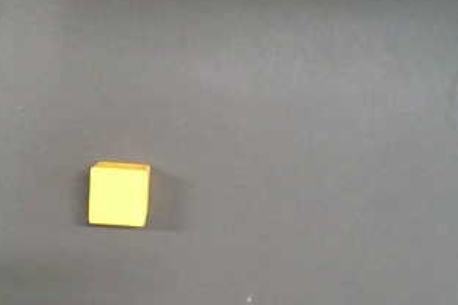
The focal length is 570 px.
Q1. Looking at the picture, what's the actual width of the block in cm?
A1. About 5.1 cm.

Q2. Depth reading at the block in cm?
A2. Around 49.0 cm.

